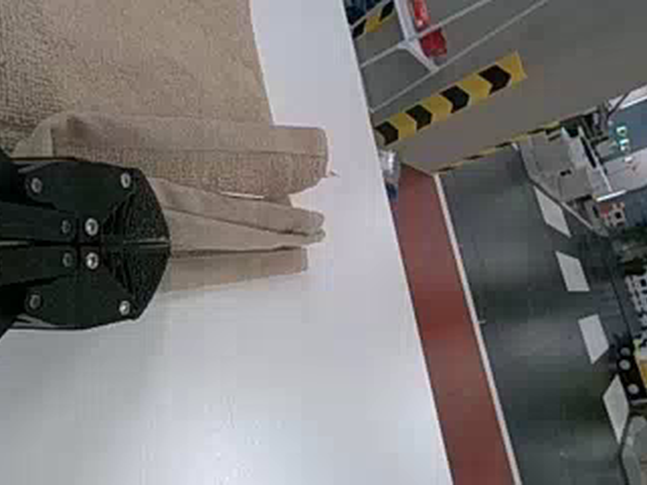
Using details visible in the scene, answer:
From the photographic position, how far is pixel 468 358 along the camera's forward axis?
2.558 m

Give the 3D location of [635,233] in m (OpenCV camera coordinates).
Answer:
(8.691, -0.252, 12.270)

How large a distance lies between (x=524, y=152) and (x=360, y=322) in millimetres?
6616

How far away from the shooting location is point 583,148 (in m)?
8.090

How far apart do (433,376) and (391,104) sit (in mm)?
1381

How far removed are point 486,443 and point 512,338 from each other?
1.165 m

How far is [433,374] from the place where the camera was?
215.7 cm

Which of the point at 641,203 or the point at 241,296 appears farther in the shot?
the point at 641,203

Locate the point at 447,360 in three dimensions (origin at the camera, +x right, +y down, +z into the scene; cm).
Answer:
(65.6, 62.6, 233.1)

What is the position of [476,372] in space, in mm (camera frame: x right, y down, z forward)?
(898, 769, 2597)

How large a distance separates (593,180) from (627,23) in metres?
7.735

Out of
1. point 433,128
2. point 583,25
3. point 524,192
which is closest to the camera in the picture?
point 583,25

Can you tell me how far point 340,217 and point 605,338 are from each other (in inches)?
331.62

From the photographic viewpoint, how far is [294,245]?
301 millimetres

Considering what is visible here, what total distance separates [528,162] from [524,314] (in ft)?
10.214

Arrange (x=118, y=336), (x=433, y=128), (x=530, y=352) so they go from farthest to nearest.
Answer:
(x=530, y=352)
(x=433, y=128)
(x=118, y=336)

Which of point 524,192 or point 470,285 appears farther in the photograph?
point 524,192

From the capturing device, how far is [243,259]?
10.43 inches

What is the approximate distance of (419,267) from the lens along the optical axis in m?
2.407

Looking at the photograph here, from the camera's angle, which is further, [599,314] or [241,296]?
[599,314]

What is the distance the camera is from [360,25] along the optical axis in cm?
240.5

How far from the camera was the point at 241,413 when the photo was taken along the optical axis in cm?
23.0

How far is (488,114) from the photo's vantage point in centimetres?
222.9
